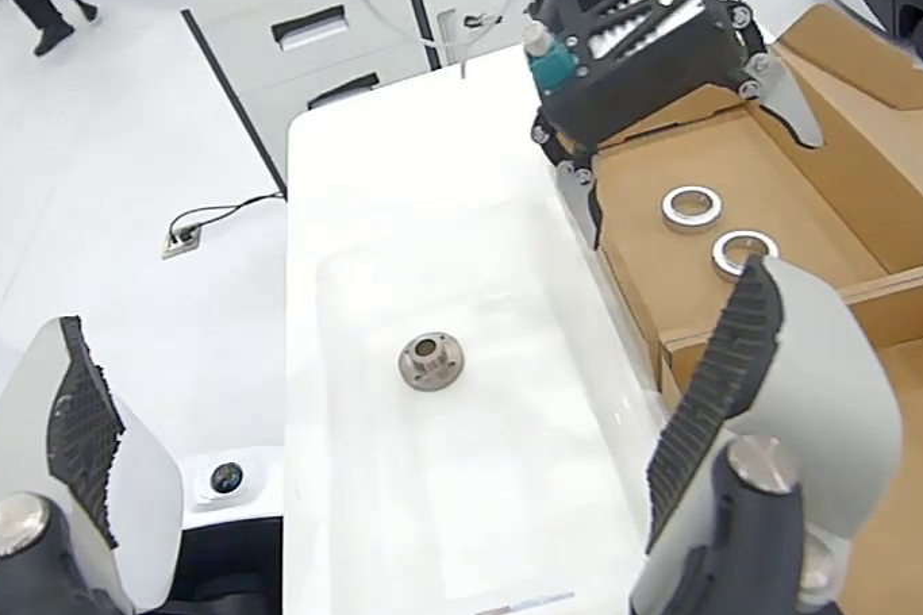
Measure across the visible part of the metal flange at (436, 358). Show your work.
Real span ≈ 5.5 cm
Edges: (401, 377), (460, 347)
Span in pixels = sqrt((460 - 401)^2 + (377 - 347)^2) = 66 px
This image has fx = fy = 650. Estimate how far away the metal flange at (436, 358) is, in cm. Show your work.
Distance from the camera = focal length * real span / span in pixels = 650 * 5.5 / 66 = 54.2 cm
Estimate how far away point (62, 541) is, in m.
0.075
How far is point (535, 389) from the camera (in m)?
0.512
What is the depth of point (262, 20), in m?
1.061
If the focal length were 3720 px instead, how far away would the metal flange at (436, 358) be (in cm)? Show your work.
Distance from the camera = focal length * real span / span in pixels = 3720 * 5.5 / 66 = 310.0 cm
